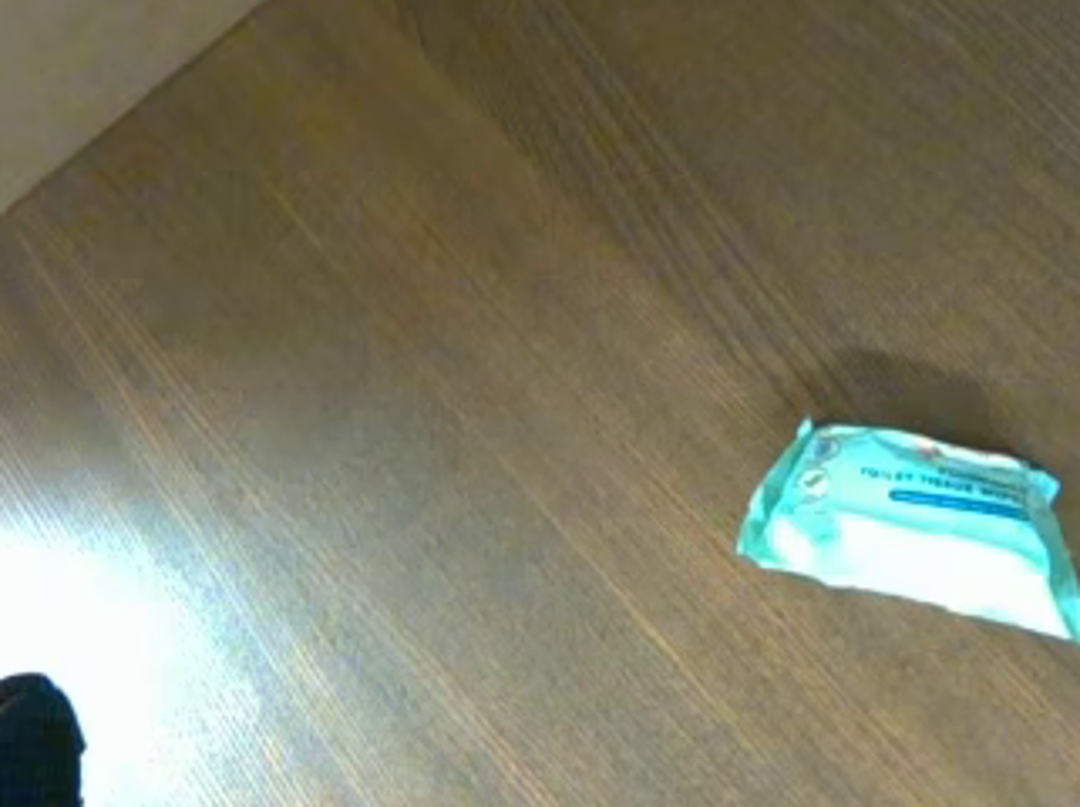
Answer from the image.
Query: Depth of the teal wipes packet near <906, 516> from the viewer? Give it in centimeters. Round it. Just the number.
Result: 39
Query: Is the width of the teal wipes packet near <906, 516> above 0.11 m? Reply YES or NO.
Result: NO
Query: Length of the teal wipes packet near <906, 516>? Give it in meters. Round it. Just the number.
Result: 0.11
